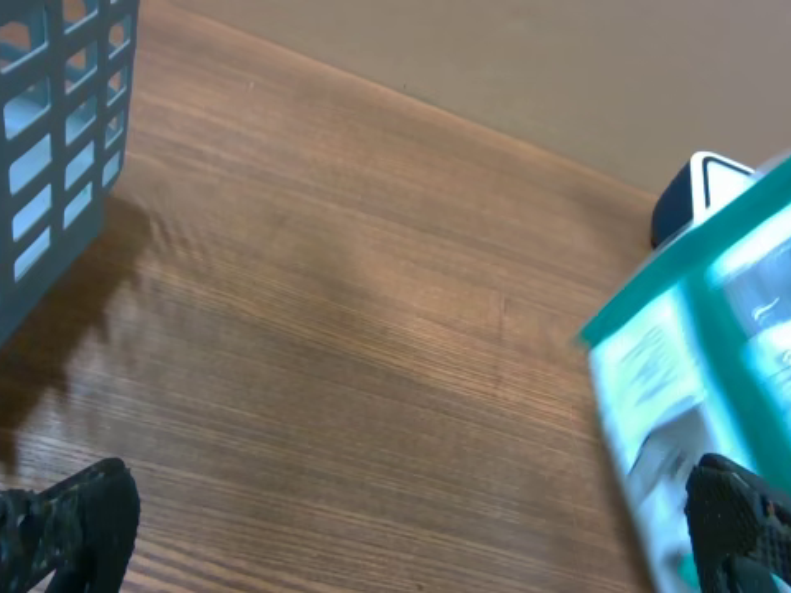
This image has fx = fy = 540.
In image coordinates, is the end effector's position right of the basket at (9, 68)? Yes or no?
Yes
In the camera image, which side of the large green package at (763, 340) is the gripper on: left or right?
Left
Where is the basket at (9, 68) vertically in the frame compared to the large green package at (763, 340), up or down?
Up
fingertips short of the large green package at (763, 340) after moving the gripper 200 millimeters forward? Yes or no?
No
